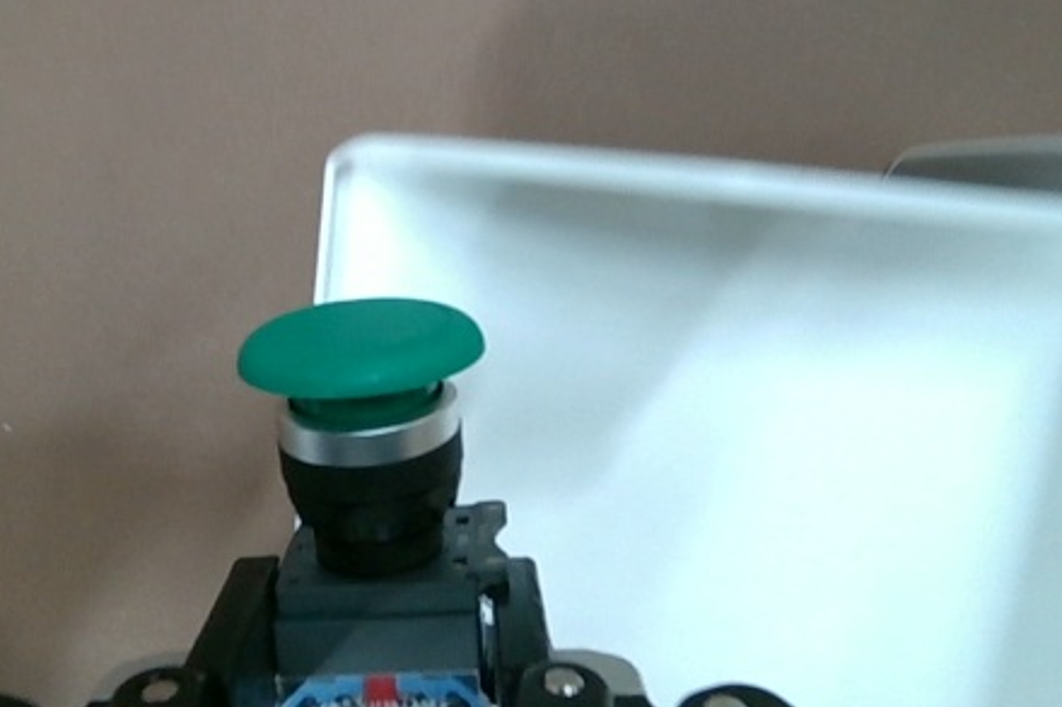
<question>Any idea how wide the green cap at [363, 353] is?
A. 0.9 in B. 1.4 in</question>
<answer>B</answer>
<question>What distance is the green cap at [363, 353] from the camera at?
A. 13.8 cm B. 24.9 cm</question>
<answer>A</answer>
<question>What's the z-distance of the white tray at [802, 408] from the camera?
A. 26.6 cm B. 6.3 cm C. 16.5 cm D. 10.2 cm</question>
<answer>A</answer>
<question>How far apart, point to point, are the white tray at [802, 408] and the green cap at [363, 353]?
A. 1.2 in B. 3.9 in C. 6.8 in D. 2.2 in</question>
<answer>C</answer>
